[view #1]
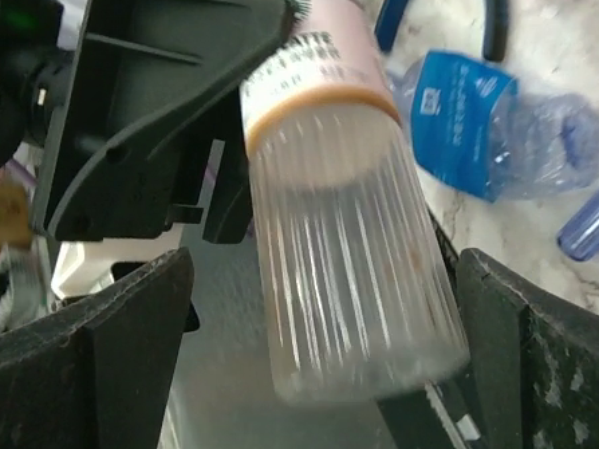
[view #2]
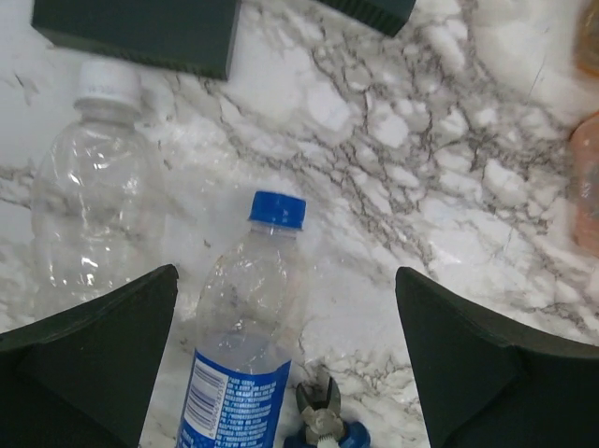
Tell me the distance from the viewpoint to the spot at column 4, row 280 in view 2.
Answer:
Close to 216 mm.
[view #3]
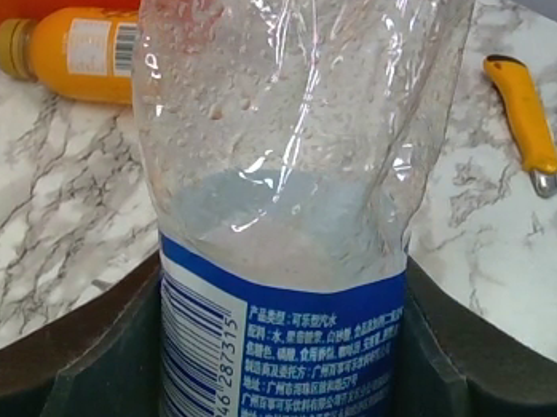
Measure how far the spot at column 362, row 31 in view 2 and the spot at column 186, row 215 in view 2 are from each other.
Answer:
Approximately 162 mm.
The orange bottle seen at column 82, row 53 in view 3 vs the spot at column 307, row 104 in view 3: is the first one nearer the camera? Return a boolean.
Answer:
False
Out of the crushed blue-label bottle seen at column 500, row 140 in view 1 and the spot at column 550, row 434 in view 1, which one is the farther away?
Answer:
The crushed blue-label bottle seen at column 500, row 140 in view 1 is further.
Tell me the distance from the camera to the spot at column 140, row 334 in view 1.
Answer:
Close to 116 mm.
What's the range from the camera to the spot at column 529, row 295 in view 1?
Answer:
I'd say 101 mm.
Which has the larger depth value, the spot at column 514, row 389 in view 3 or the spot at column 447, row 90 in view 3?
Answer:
I'd go with the spot at column 447, row 90 in view 3.
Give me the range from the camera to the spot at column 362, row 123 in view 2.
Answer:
238 mm.
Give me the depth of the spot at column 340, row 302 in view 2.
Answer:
I'd say 245 mm.
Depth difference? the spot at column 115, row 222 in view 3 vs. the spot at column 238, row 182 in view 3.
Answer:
Roughly 297 mm.
